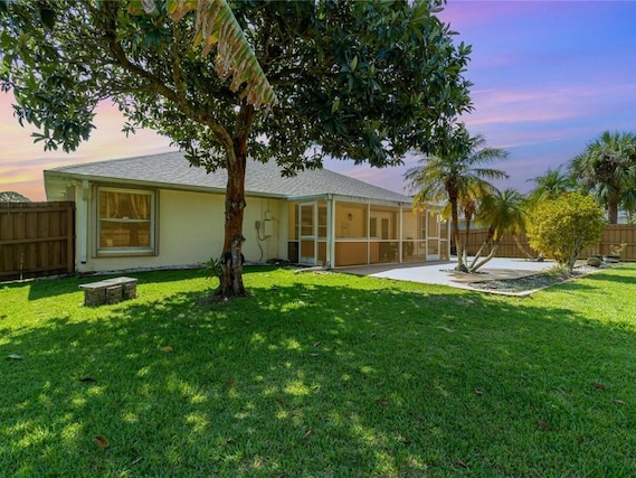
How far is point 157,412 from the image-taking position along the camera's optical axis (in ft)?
9.39

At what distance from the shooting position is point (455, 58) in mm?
5860

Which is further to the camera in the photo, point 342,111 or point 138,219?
point 138,219

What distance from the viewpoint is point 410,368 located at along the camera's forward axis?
12.1 ft

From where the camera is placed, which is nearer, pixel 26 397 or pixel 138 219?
pixel 26 397

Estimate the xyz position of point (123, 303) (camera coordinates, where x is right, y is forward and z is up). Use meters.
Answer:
(-3.79, 6.73, -1.27)

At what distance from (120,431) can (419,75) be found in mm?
5727

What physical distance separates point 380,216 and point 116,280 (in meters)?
11.2

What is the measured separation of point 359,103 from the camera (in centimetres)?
543

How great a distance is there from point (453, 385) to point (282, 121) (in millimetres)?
6976

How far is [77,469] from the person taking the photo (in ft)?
7.28

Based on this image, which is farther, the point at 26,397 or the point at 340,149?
the point at 340,149

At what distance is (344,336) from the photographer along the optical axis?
4.78m

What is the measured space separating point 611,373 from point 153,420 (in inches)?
182

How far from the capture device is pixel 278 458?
2.30 m

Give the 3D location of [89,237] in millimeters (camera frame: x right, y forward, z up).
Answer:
(-6969, 10581, 37)

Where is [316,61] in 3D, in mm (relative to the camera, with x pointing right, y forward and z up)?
(-9, 5788, 3048)

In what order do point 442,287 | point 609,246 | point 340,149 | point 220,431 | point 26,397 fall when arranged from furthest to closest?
point 609,246
point 442,287
point 340,149
point 26,397
point 220,431

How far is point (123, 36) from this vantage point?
502 cm

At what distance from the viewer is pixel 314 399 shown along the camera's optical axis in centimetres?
308

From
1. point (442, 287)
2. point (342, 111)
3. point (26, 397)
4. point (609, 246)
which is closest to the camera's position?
point (26, 397)

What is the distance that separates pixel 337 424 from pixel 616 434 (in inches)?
85.4

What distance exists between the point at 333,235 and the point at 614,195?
19.3 metres
